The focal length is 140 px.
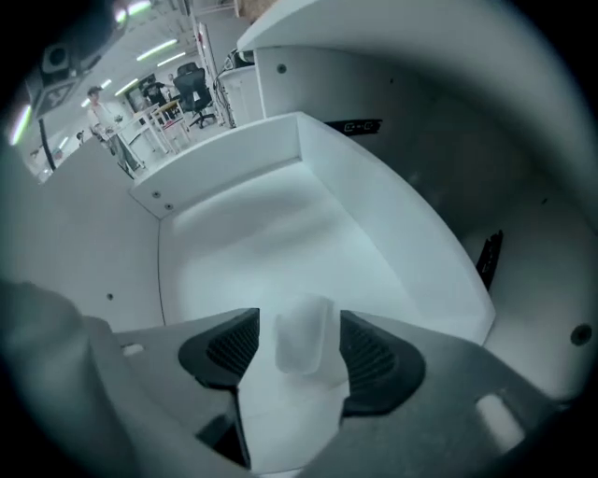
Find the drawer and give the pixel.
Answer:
[234,173]

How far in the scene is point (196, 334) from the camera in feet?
0.195

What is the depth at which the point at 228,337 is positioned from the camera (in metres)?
0.068

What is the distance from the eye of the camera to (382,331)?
0.062 m

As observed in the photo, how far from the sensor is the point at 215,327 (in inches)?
2.77

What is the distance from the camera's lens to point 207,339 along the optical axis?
5.8 cm

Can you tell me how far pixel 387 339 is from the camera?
0.055 metres
